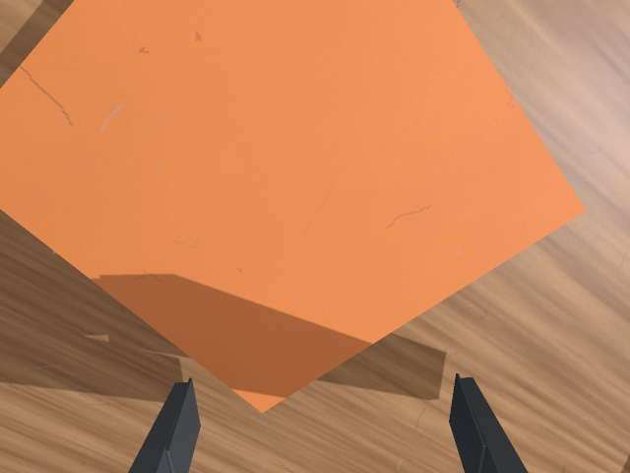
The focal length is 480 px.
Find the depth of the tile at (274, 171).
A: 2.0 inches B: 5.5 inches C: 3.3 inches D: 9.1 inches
C
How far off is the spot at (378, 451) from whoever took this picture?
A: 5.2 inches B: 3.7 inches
A
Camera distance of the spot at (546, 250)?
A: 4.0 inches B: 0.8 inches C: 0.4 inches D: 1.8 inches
A
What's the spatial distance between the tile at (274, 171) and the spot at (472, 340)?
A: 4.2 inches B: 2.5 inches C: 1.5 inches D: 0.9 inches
B
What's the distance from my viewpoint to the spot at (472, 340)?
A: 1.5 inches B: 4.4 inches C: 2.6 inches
B
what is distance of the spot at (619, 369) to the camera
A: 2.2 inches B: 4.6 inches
B
